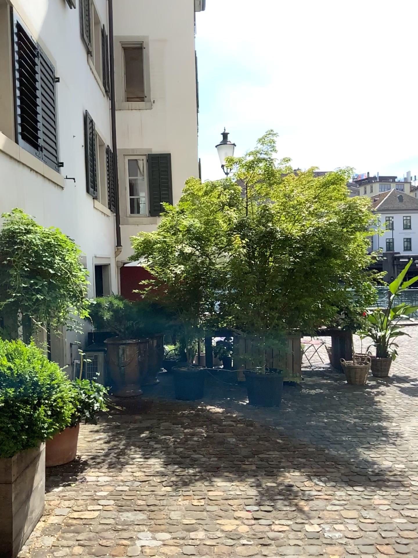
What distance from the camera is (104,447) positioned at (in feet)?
13.8

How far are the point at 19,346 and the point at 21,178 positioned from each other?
2601 mm

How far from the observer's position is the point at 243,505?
307 cm

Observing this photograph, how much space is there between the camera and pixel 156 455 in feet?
13.1

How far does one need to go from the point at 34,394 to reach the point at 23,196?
9.21 feet

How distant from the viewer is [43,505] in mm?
2994

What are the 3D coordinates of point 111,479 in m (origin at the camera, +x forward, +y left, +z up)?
(3.47, 0.74, -1.51)

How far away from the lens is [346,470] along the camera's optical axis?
3.66 metres

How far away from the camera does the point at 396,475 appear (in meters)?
3.62

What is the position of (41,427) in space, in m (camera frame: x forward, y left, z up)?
(2.57, 0.93, -0.83)

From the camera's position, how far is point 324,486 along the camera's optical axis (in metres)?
3.38

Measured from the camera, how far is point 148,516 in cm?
292

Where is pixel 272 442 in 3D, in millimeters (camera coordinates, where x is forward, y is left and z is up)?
(4344, -583, -1545)

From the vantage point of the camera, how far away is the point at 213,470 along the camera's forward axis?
3.65 m
